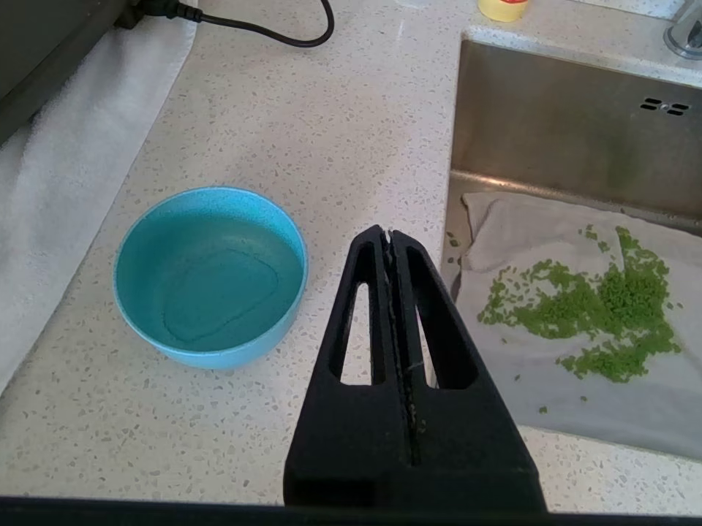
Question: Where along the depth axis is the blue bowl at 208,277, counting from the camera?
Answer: Approximately 31.4 cm.

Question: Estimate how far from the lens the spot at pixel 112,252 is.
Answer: Approximately 32.5 cm.

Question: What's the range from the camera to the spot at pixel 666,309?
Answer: Approximately 59.6 cm.

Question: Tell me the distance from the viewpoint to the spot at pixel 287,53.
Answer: Approximately 44.3 cm.

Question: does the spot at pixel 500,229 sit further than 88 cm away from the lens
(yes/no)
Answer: No.

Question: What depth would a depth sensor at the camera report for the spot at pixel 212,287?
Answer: Approximately 31.3 cm.

